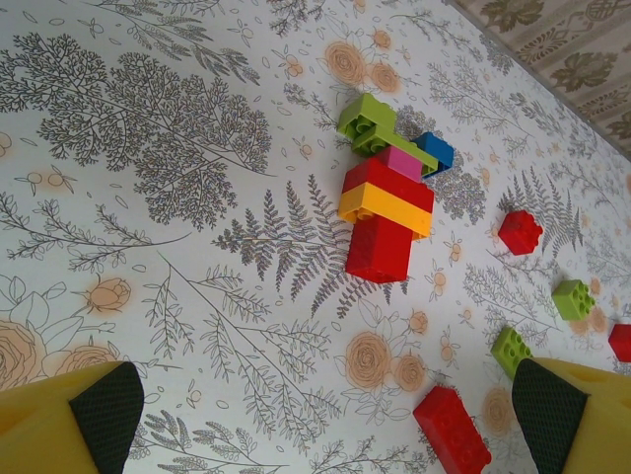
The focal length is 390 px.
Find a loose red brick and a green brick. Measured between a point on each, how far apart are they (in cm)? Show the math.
Loose red brick: at (520, 232), depth ≈ 36.4 cm
Green brick: at (572, 298), depth ≈ 39.0 cm
Gap across the image ≈ 9.6 cm
Depth gap = 39.0 - 36.4 = 2.6 cm
Total distance = √(gap across the image² + depth gap²) = √(9.6² + 2.6²) = 9.9 cm
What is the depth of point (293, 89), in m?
0.289
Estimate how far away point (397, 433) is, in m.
0.279
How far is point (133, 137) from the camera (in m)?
0.226
